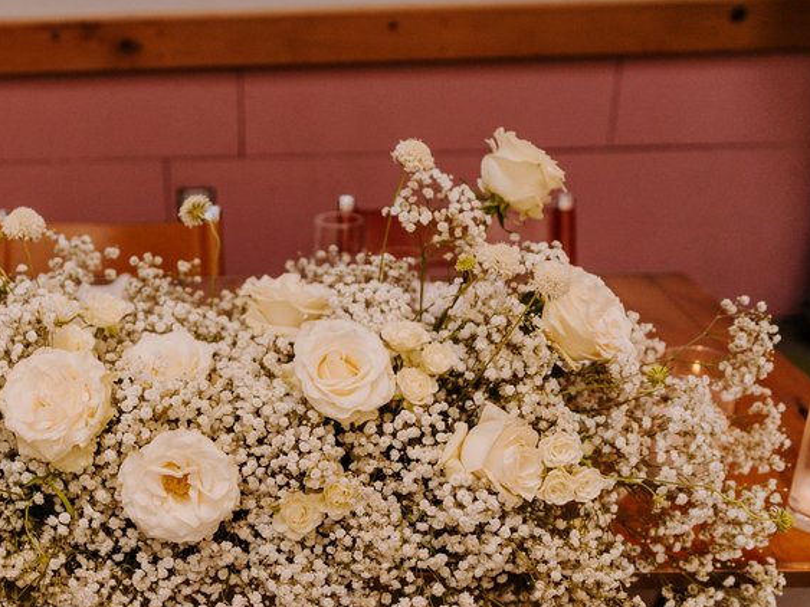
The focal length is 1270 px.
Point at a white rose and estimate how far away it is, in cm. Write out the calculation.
Location: (179, 486)
Endpoints: (118, 491), (236, 482)
Apparent size = sqrt((236 - 118)^2 + (491 - 482)^2) = 118 px
True size: about 8.6 cm
Depth = focal length * true size / apparent size = 1270 * 8.6 / 118 = 92.6 cm
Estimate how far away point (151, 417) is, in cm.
96.2
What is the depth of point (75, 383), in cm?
93.3
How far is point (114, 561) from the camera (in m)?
0.976
